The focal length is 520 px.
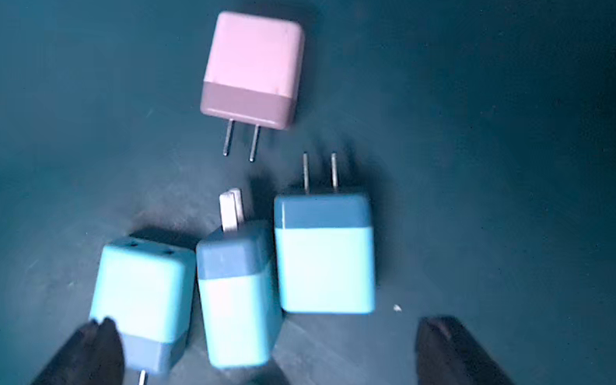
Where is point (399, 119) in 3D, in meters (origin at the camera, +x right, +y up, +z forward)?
(0.042, 0.034, 0.251)

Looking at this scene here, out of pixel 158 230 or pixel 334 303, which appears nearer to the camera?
pixel 334 303

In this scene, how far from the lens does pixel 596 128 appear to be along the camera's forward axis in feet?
0.80

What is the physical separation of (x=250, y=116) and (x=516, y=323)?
0.14 meters

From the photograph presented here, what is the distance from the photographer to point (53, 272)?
27.1cm

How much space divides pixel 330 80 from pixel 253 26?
4.7 cm

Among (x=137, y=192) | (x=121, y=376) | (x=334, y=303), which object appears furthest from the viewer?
(x=137, y=192)

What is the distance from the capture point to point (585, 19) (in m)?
0.24

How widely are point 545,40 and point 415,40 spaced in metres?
0.06

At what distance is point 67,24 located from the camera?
0.26m

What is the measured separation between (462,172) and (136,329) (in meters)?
0.16

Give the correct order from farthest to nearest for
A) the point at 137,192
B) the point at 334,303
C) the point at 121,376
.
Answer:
the point at 137,192
the point at 334,303
the point at 121,376

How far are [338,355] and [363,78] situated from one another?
0.392 feet

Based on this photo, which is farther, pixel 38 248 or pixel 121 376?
pixel 38 248

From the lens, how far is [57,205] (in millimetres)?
269

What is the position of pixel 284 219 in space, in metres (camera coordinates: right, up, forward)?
(-0.011, -0.009, 0.231)

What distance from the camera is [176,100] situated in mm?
260

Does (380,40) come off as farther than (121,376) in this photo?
Yes

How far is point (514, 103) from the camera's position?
0.808ft

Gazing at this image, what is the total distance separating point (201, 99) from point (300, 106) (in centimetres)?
5.1

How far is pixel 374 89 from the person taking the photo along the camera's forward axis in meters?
0.25

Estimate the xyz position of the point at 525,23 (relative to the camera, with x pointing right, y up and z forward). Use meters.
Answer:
(0.099, 0.074, 0.243)

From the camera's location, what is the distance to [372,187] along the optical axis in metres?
0.25
